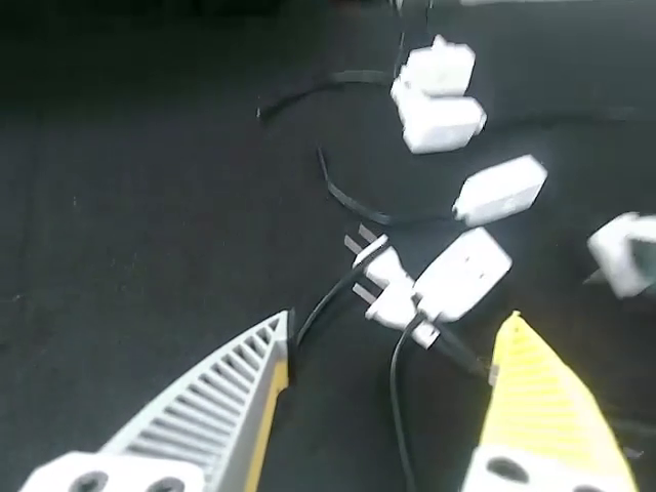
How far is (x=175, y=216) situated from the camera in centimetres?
26.8

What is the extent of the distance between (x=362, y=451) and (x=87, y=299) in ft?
0.513

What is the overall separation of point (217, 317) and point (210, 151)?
0.110 meters

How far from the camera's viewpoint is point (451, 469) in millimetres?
213

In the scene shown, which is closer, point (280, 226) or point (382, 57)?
point (280, 226)

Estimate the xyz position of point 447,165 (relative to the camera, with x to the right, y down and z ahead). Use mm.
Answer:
(84, -48, 300)

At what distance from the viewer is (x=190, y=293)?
246 mm

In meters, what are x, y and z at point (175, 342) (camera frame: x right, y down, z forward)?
(-0.070, 0.051, 0.233)

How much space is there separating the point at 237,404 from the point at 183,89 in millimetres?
273

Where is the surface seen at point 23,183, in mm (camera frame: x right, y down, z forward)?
(-171, -33, 274)

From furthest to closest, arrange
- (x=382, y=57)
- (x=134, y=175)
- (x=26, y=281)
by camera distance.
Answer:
(x=382, y=57), (x=134, y=175), (x=26, y=281)

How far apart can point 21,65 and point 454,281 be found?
31.8cm

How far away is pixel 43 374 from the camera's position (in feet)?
0.732

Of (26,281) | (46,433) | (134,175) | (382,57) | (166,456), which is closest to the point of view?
(166,456)

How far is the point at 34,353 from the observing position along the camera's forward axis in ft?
0.748

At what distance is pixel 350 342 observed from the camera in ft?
0.781

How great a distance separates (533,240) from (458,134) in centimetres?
8.1

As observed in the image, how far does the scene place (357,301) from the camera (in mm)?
249

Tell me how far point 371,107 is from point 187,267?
0.544 feet

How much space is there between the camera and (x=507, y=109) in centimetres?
32.8

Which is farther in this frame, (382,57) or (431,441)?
(382,57)

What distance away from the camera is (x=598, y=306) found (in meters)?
0.256

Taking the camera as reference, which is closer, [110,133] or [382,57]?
[110,133]
